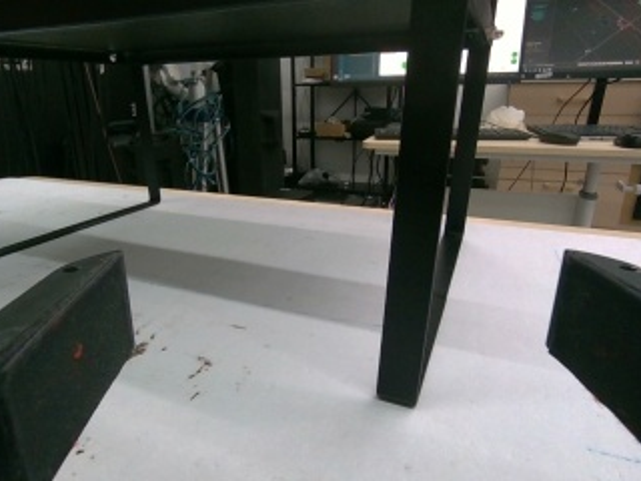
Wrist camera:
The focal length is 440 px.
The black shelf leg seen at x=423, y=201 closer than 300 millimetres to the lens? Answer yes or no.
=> Yes.
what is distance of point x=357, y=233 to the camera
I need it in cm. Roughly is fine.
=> 35 centimetres.
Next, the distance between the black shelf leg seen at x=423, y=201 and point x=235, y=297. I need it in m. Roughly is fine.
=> 0.14 metres.
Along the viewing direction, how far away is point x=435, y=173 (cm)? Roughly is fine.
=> 13 centimetres.
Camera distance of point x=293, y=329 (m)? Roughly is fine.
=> 0.21 metres.
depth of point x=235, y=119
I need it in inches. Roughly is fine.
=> 87 inches.
